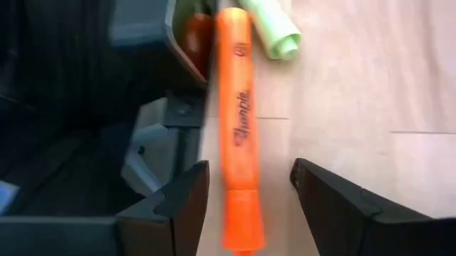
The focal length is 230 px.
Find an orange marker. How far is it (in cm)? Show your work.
Location: (237, 135)
Edges: (219, 132), (257, 131)
Size in pixels = √((257 - 219)² + (132 - 131)²) = 38 px
Actual size ≈ 1.7 cm
Distance = focal length · actual size / size in pixels = 230 · 1.7 / 38 = 10.3 cm
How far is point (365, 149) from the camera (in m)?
0.101
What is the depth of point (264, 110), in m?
0.113
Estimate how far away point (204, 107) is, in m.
0.120
